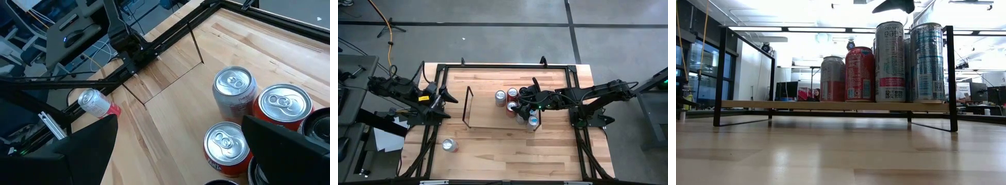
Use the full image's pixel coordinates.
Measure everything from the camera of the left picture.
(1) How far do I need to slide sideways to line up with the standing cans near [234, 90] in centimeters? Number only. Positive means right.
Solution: +8.5
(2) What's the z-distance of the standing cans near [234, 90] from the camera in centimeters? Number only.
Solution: 24.2
